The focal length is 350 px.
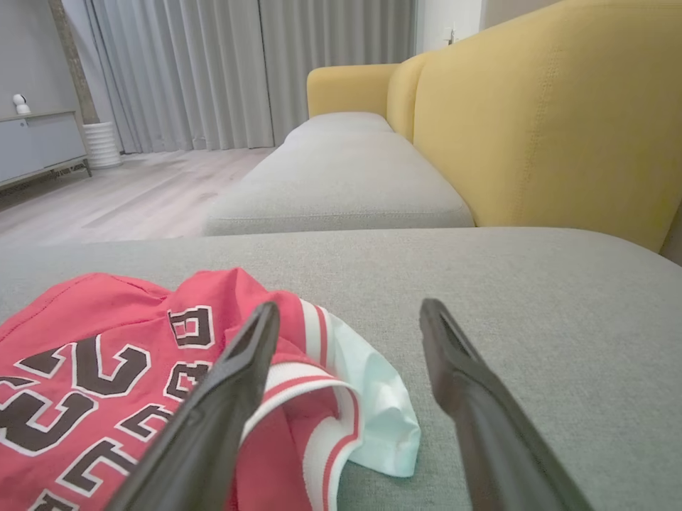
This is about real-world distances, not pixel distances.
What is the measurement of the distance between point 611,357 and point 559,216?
431 mm

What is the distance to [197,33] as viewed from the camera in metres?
3.434

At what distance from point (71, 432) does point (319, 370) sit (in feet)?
0.449

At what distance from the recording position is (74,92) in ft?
10.388

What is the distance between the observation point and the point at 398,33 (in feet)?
11.227

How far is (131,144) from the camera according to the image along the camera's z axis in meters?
3.850

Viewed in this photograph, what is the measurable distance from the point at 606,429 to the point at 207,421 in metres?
0.231

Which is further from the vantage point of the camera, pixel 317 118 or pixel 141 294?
pixel 317 118

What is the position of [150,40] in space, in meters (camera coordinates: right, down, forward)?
(-1.817, -2.046, 3.457)

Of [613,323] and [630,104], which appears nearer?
[613,323]

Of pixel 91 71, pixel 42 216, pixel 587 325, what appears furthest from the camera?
pixel 91 71

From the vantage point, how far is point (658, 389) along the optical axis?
21.5cm

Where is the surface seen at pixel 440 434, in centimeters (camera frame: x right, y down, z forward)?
(5.8, 10.4, 19.5)

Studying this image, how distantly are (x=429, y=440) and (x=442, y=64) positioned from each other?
1.213 metres

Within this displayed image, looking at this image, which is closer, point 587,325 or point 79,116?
point 587,325

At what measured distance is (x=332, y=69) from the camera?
110.22 inches

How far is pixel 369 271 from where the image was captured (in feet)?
1.181

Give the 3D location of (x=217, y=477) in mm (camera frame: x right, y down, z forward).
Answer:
(-24, 43, 65)

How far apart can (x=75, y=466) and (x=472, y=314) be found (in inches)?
10.91

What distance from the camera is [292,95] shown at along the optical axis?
3657mm

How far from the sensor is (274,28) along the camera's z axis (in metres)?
3.425

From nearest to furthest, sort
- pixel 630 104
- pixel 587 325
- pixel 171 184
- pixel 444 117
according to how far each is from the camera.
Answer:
pixel 587 325, pixel 630 104, pixel 444 117, pixel 171 184

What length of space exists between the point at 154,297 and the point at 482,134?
68.6cm
